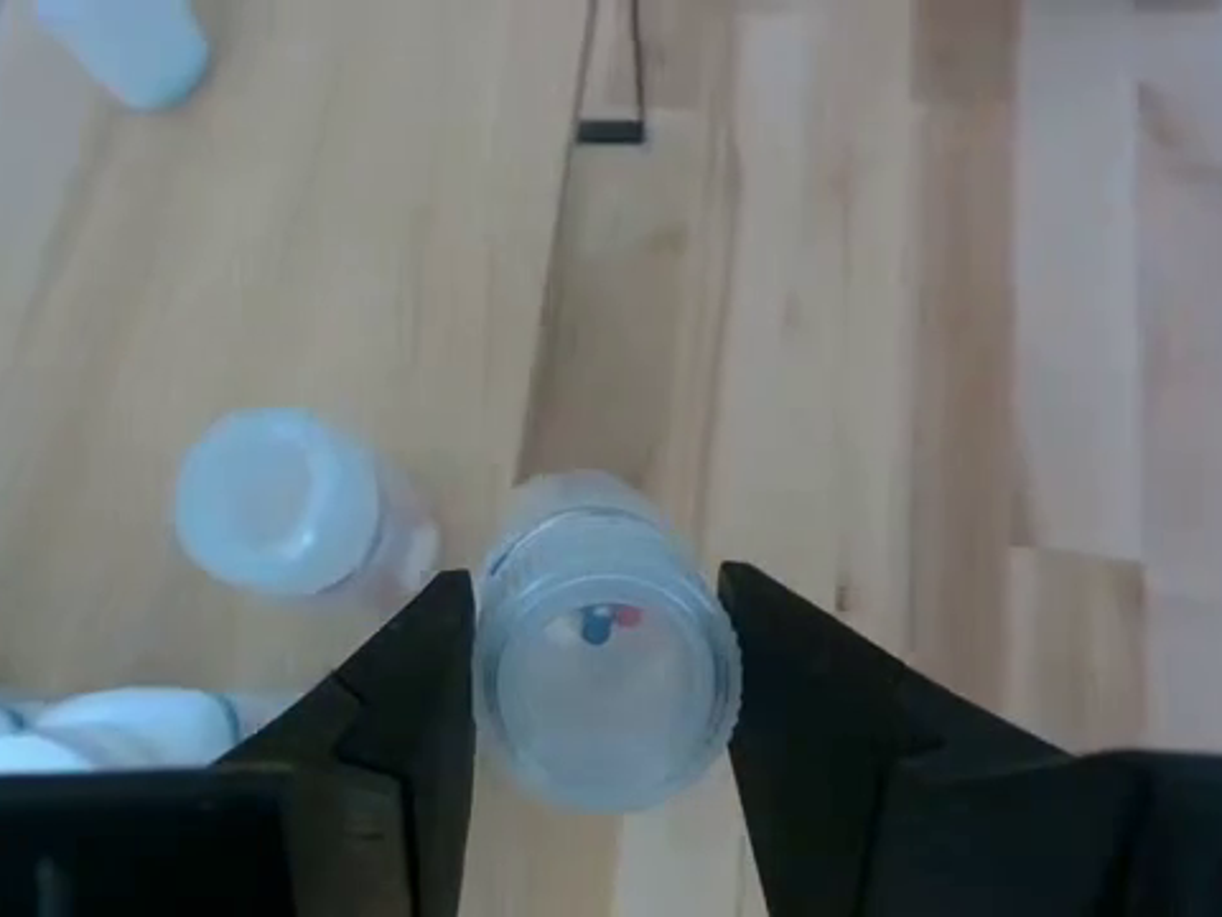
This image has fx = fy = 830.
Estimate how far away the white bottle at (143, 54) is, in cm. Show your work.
Physical size: about 3.5 cm
Edge pixels: (75, 54), (207, 54)
Size in pixels = 207 - 75 = 132 px
Depth = focal length * physical size / size in pixels = 830 * 3.5 / 132 = 22.0 cm
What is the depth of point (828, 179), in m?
0.353
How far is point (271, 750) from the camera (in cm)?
6.2
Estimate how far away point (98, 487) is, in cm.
21.3
